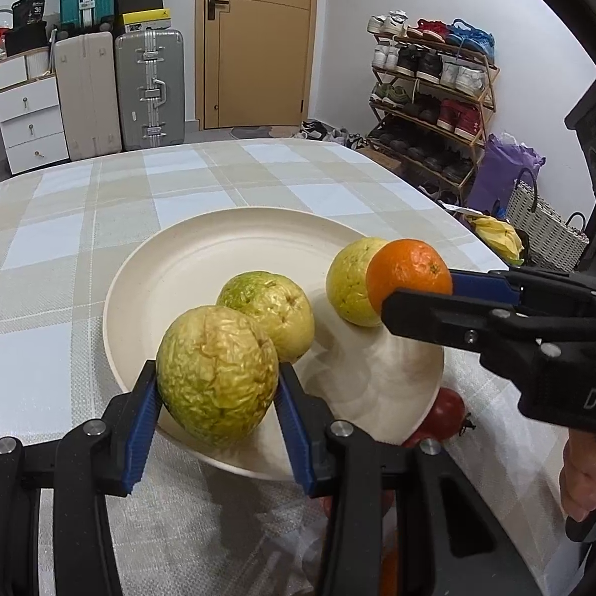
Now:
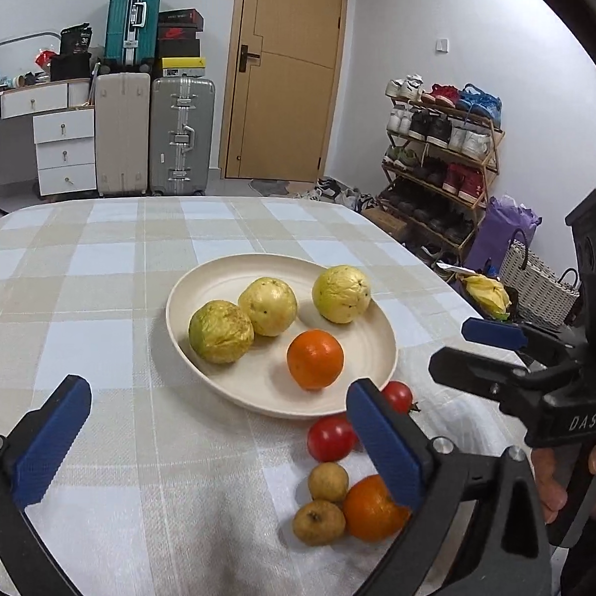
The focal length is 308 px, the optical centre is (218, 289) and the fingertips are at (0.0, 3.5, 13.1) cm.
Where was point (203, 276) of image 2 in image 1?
[165, 247]
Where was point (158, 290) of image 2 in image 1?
[106, 274]
